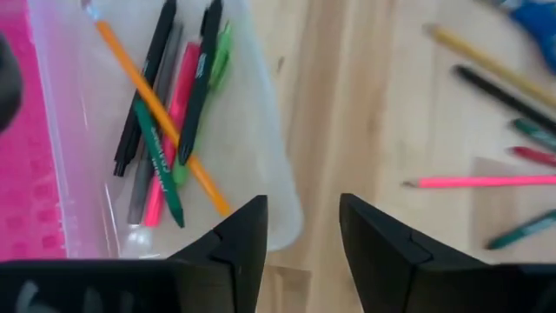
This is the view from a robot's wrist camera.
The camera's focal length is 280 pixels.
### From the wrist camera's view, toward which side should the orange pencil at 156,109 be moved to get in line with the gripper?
right

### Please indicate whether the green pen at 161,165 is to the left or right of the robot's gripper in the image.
left

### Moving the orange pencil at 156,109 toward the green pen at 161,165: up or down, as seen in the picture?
down

